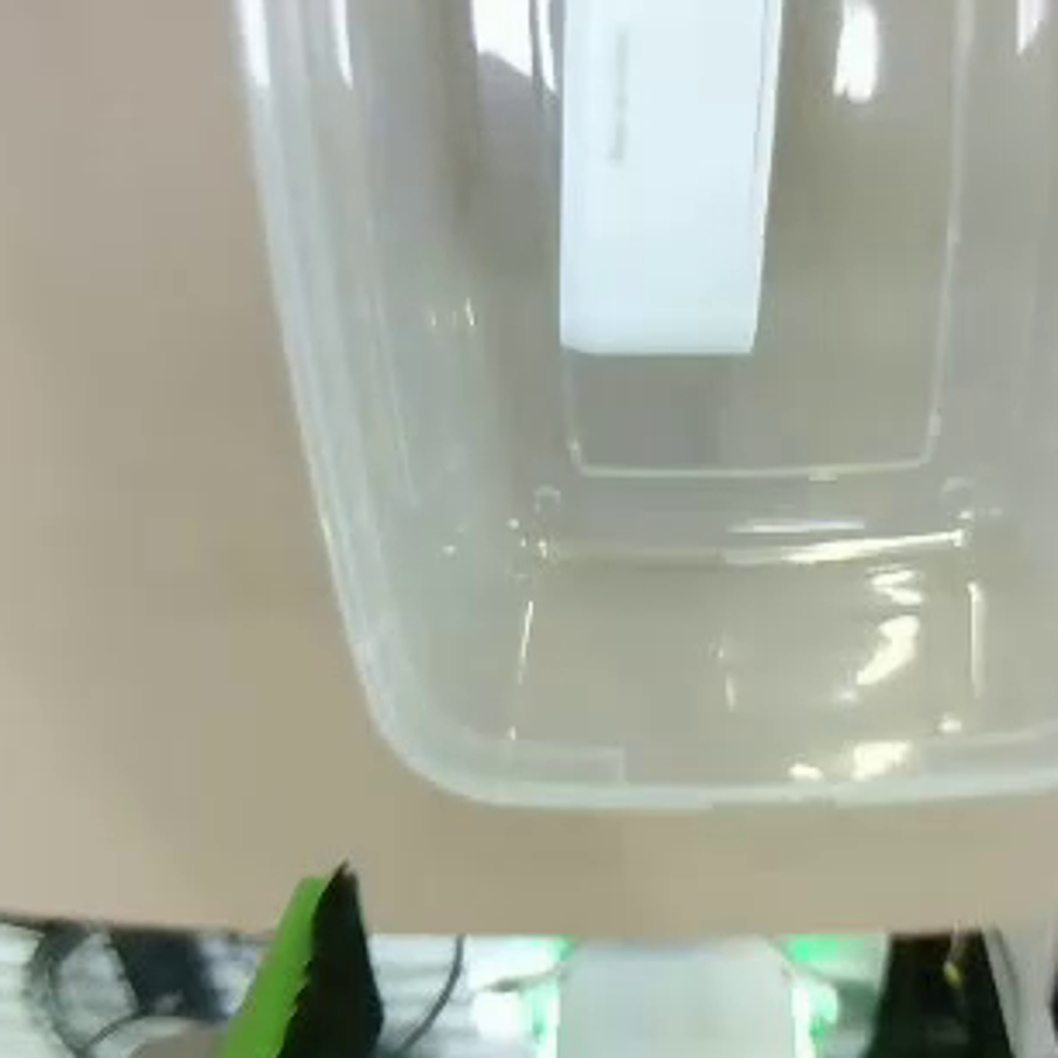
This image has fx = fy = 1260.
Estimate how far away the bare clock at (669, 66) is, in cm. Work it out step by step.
Actual size ≈ 4.7 cm
Edges: (565, 64), (779, 70)
Size in the image = √((779 − 565)² + (70 − 64)²) = 214 px
Depth = focal length × actual size ÷ size in the image = 1260 × 4.7 ÷ 214 = 27.7 cm
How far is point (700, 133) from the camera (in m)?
0.269
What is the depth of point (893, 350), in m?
0.372
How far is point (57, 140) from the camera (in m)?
0.337
